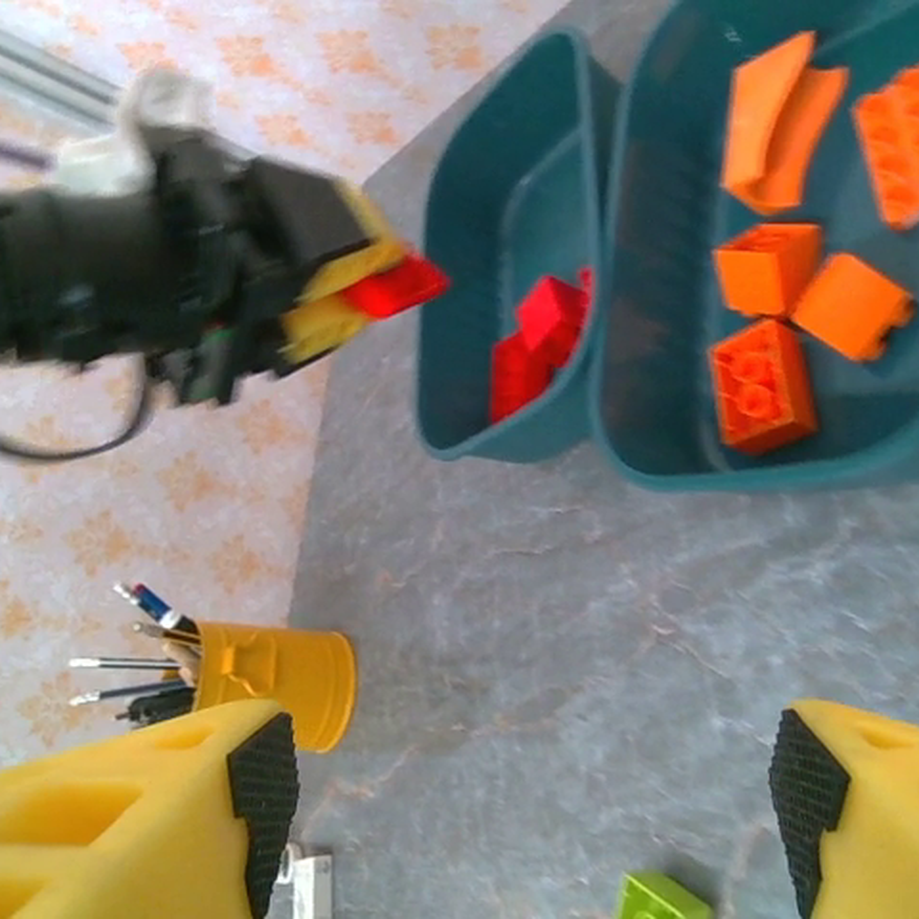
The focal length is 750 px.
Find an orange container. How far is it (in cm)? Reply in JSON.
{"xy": [299, 669], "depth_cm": 53.7}
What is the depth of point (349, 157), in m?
0.774
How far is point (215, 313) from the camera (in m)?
0.267
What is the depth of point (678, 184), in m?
0.375
